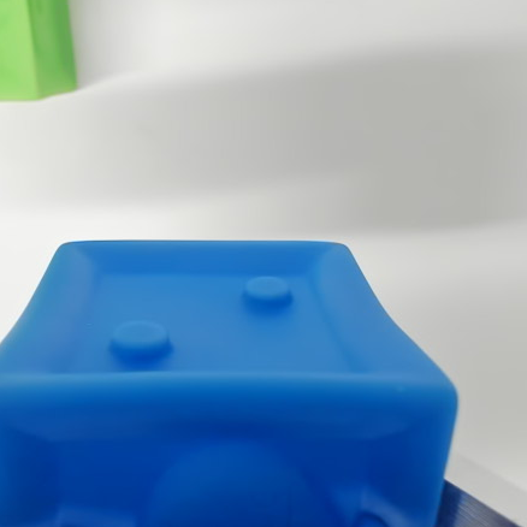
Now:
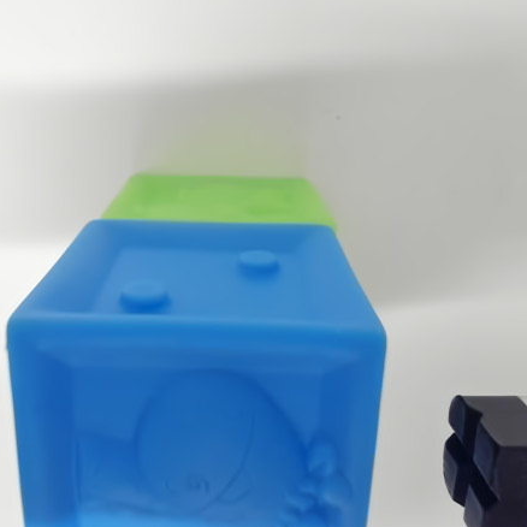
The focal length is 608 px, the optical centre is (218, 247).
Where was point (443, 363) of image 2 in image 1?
[203, 105]
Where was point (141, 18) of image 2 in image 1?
out of view
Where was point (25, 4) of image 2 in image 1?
out of view
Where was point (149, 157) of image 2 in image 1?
out of view
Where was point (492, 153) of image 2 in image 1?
out of view
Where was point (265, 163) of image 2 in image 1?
out of view
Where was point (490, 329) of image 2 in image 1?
[237, 69]
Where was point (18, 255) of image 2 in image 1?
out of view
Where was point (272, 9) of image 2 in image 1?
out of view
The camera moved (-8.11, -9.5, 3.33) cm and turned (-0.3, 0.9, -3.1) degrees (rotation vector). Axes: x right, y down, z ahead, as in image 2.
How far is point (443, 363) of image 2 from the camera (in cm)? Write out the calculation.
In image 1: (203, 105)
Lens distortion: small
Without the rotation = (203, 105) rotated by (0.3, -0.9, 3.1) degrees = (201, 101)
Disparity in y = 101 - 363 = -262 px
Pixels from centre = 101 - 247 = -146 px
Depth = (focal length * move down - pixels from centre * move ahead) / disparity = (608 * (-9.5) - (-146) * 3.33) / (-262) = (-5776 - (-486.18)) / (-262) = -5289.82 / (-262) = 20.2 cm
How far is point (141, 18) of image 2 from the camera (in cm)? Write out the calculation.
In image 1: out of view, so can't triangulate
Estimated depth ~ 17.2 cm
